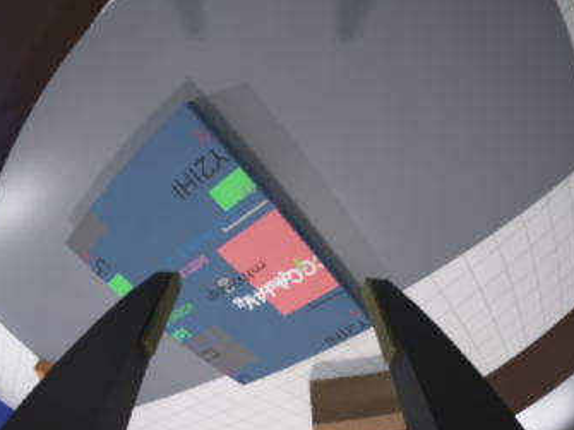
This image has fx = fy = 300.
Q: Roughly how much farther back than pixel (x=117, y=16) is the block at (x=355, y=406)?
A: approx. 110 mm
Q: camera to pixel (x=290, y=412) distance pls
A: approx. 308 mm
Q: What's the depth of the book at (x=220, y=254) in this frame?
A: approx. 185 mm
Q: Which is closer to the camera if you compare pixel (x=504, y=288) and pixel (x=559, y=208)?
A: pixel (x=559, y=208)
